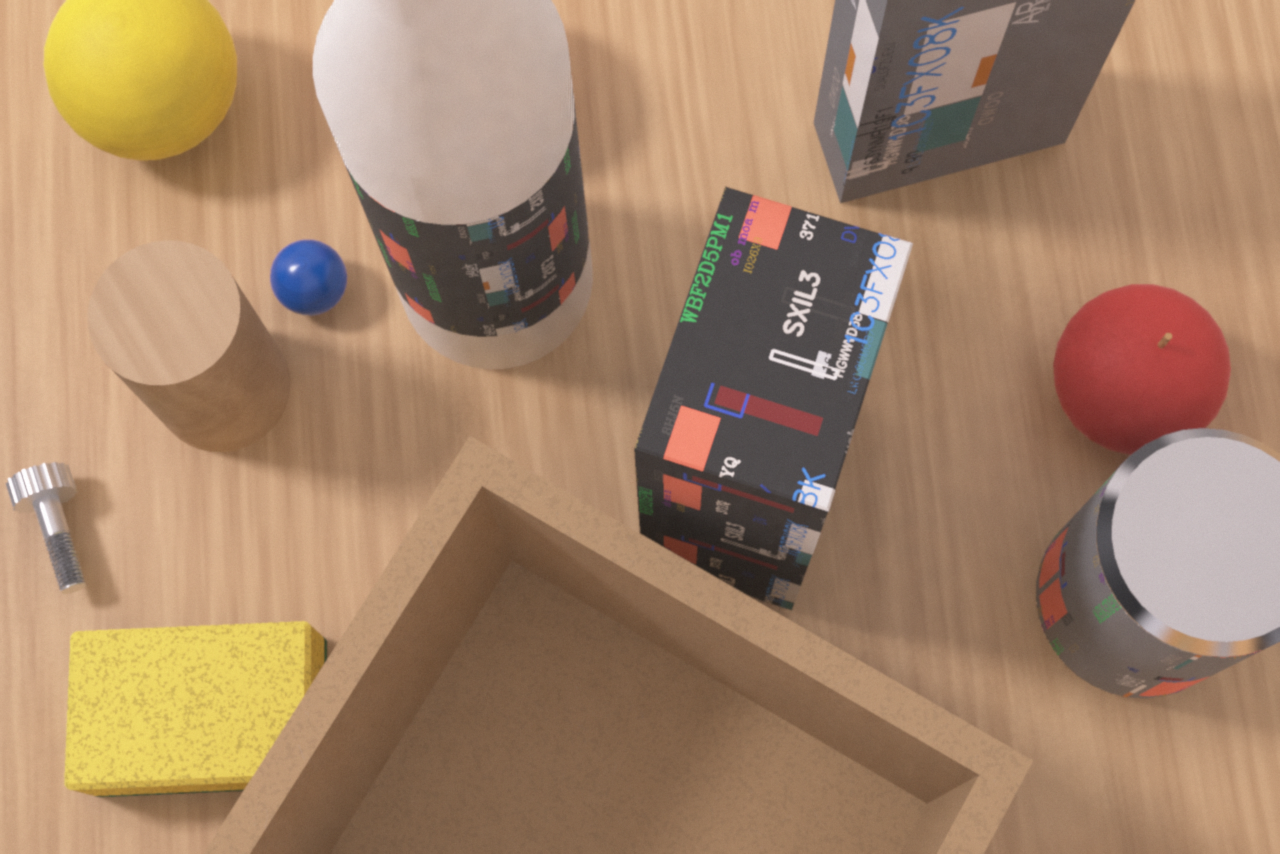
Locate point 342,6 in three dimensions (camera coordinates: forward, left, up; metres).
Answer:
(0.522, 0.083, 0.118)

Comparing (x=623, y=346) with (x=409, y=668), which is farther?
(x=623, y=346)

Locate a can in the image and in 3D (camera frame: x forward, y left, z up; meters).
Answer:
(1168,566), at (0.586, -0.166, -0.044)

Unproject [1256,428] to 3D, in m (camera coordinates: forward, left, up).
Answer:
(0.712, -0.235, -0.001)

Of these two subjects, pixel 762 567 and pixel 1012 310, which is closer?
pixel 762 567

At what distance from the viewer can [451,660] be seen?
0.689 metres

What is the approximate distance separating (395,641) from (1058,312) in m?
0.298

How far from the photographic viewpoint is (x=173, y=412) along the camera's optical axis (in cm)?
66.3

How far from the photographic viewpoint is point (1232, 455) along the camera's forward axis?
59.6cm

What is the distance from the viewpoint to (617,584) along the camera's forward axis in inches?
24.15

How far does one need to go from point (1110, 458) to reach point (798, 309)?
0.690 feet

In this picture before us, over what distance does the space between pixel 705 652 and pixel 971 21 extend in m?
0.229

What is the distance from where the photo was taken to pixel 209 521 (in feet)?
2.322

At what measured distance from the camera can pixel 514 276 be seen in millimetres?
632

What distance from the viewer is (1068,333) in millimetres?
682

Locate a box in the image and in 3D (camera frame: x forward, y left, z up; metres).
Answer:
[763,391], at (0.546, -0.036, 0.010)

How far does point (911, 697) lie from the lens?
1.859 ft

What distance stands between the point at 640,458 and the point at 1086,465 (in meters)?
0.232

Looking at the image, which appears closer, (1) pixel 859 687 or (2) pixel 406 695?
(1) pixel 859 687
